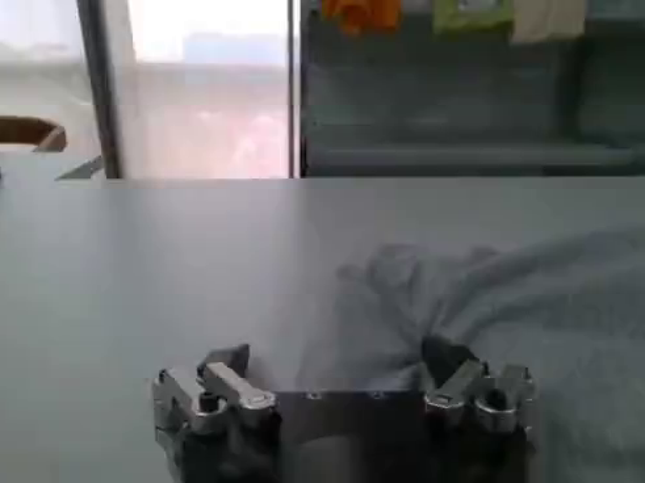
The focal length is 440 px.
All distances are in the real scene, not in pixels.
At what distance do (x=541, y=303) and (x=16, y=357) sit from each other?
318 millimetres

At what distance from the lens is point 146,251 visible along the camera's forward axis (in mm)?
362

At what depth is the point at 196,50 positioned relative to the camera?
1527 mm

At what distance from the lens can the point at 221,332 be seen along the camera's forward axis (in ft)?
0.83

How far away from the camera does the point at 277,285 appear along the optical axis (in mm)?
310

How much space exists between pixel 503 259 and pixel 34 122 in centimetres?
162.1

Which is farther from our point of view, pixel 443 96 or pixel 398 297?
pixel 443 96

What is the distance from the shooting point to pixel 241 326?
0.856 ft

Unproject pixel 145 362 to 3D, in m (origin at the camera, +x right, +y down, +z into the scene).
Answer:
(-0.094, 0.064, 0.226)

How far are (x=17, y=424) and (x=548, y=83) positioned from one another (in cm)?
169.0

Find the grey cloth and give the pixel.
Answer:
[548, 315]

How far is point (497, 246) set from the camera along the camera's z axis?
385 millimetres

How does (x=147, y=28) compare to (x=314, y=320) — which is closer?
(x=314, y=320)

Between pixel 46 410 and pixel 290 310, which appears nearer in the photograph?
pixel 46 410

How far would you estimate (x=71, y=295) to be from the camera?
290 mm

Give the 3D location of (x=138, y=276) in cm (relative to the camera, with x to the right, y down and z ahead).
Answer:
(-13.7, 2.6, 31.8)

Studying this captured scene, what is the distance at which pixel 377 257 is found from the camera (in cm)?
35.4

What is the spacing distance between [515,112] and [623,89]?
1.031ft
